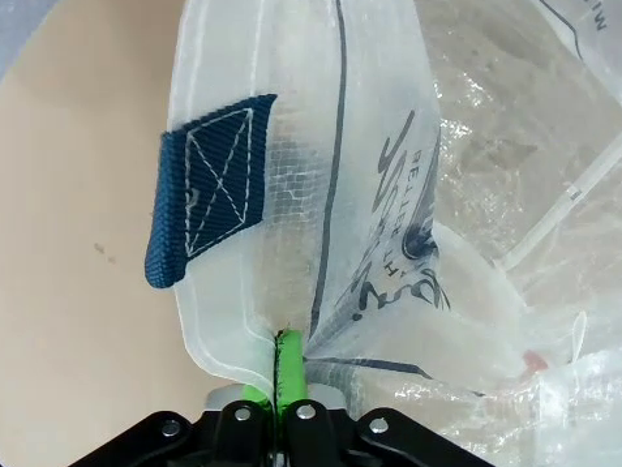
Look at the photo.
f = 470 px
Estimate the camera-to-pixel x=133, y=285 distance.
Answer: Looks like 14.1in.
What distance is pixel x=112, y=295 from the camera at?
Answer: 14.2in.
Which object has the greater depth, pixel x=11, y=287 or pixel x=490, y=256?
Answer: Looks like pixel x=11, y=287.
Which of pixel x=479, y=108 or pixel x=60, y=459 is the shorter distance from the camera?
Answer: Closer: pixel x=479, y=108
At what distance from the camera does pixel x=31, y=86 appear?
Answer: Close to 13.0in.
